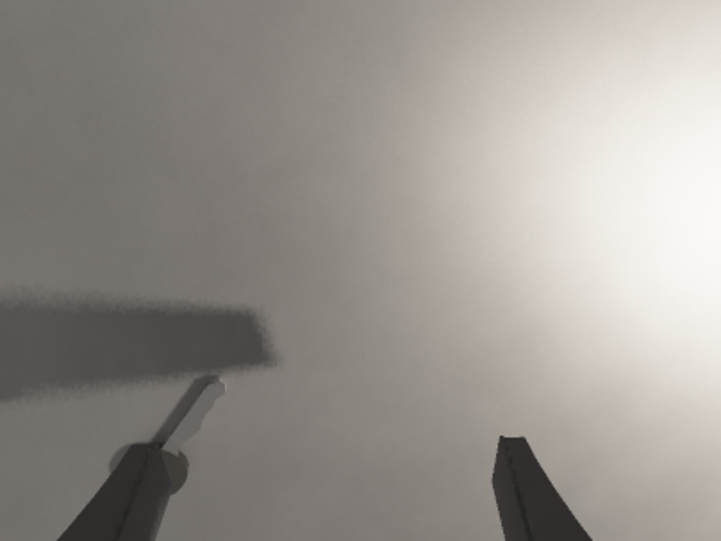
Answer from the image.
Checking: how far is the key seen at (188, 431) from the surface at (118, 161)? 8.5 centimeters
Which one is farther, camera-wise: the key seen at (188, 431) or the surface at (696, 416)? The surface at (696, 416)
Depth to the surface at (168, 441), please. 17.1 centimeters
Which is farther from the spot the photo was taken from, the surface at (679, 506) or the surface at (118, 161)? The surface at (679, 506)
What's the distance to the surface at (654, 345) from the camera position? 18.9 centimeters
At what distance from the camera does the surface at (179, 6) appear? 13.1 centimeters
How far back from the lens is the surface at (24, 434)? 16.7 centimeters
